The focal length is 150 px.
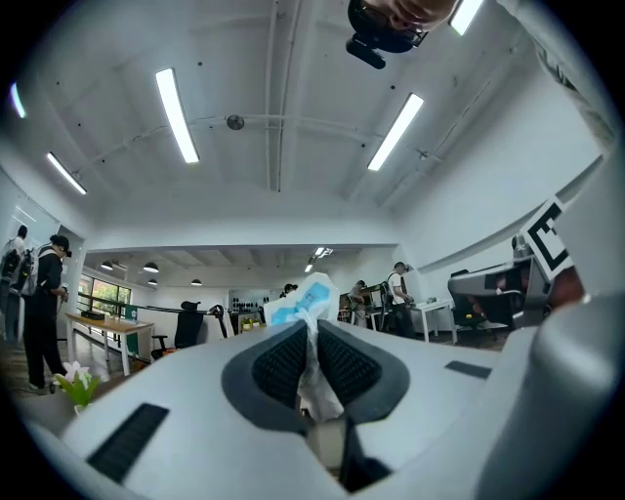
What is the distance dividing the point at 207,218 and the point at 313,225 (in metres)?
2.08

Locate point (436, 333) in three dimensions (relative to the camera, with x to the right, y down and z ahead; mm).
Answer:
(2511, 1684, 2201)

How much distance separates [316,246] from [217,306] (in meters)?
1.93

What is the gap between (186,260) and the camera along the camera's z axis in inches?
179.40

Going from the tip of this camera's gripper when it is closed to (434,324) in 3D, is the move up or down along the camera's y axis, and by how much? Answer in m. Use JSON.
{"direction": "down", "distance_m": 1.504}

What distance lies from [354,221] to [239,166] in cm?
257.4

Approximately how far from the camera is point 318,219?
2.93 m

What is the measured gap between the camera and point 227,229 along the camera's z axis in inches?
97.30

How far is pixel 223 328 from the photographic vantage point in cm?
142.8

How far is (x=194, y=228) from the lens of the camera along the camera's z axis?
234.2 centimetres

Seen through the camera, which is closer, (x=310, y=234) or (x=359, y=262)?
(x=310, y=234)

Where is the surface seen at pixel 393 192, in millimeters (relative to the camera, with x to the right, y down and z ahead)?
(1822, -1278, 2920)

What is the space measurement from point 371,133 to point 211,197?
10.132ft

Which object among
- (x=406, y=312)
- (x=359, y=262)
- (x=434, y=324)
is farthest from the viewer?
(x=359, y=262)

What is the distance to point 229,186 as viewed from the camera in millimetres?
2789

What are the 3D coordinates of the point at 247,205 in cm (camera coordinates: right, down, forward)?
(-126.0, -88.3, 272.0)

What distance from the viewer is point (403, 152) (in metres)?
2.16

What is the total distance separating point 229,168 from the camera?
7.997 ft

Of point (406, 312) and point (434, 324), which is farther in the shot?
point (434, 324)

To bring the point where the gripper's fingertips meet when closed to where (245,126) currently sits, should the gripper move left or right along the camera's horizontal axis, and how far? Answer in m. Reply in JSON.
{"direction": "left", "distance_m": 1.018}

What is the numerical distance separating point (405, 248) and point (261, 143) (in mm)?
3614

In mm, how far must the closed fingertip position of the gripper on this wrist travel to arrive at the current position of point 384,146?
2313

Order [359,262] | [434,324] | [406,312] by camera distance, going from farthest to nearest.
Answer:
[359,262] → [434,324] → [406,312]

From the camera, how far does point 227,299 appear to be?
4.85 metres

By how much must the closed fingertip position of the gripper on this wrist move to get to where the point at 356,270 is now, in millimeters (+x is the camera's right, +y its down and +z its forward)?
(1681, 687, 5177)

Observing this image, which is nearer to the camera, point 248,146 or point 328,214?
point 248,146

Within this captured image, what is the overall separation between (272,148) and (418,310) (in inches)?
139.02
